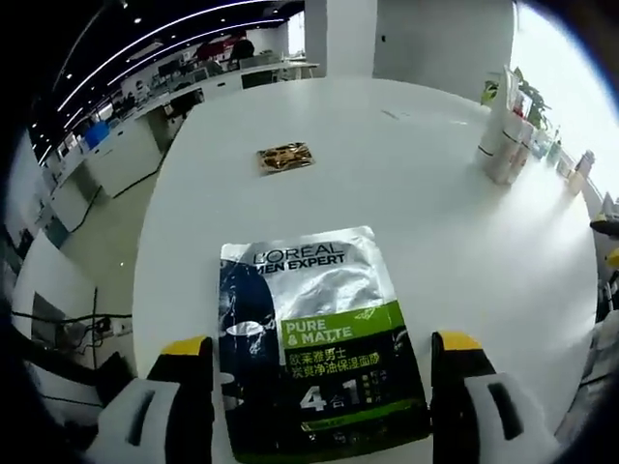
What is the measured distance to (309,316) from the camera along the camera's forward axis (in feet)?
0.389

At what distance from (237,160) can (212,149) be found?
8.3 cm

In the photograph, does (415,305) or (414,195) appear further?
(414,195)

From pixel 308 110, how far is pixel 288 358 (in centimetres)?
42.4

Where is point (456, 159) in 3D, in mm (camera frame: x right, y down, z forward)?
(225, -140, 255)

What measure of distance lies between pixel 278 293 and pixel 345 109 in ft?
1.317

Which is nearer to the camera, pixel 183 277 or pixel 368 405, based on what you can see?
pixel 368 405

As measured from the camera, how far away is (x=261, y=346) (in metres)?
0.107

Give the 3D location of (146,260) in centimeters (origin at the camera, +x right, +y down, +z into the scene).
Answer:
(-17.3, 1.6, 15.1)

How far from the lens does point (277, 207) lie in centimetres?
18.6

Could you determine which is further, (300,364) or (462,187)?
(462,187)

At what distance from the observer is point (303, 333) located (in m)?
0.112

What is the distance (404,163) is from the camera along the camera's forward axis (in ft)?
0.760

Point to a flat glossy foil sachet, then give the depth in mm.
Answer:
[316, 340], 109 mm

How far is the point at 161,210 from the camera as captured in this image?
19.3cm

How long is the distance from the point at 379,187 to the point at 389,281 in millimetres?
111

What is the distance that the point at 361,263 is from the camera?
0.465ft

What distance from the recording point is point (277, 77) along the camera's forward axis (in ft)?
6.849
